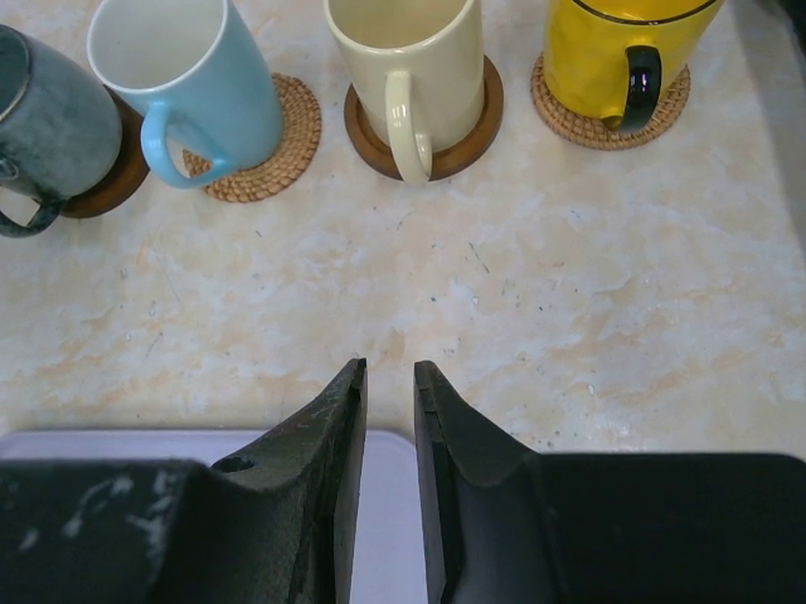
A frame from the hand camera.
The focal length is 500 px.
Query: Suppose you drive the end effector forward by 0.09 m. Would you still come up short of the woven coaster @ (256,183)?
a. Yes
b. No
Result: a.
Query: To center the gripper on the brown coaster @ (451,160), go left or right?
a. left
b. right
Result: b.
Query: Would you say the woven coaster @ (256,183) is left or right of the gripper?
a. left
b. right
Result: a.
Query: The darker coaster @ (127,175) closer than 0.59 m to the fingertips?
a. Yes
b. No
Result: a.
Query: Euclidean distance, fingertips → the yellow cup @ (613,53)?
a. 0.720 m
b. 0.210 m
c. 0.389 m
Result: b.
